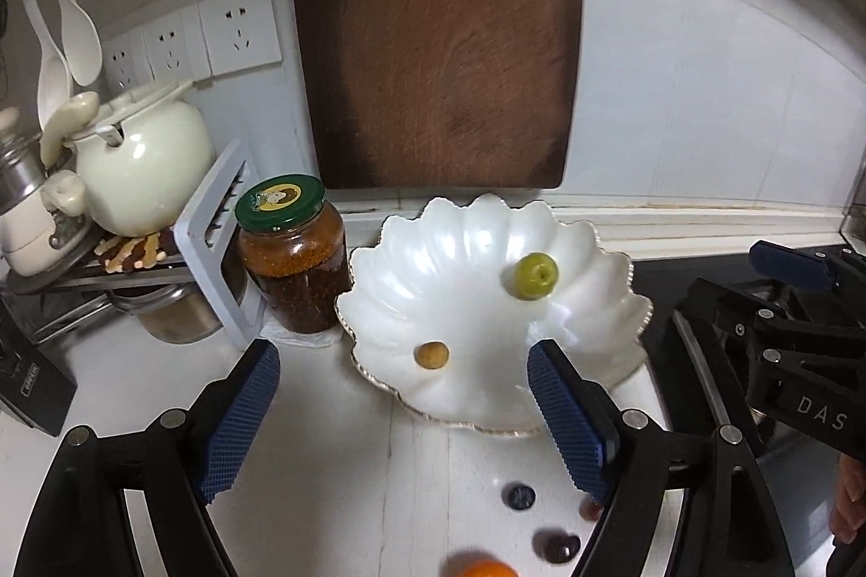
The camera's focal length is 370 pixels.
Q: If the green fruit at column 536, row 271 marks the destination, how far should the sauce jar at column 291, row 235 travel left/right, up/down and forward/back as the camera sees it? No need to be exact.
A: 22cm to the right, then 3cm down, then 5cm forward
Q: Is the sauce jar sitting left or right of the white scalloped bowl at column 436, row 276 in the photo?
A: left
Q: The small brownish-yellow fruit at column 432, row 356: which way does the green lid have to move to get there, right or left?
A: right
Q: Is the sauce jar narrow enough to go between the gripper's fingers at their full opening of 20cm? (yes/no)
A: yes
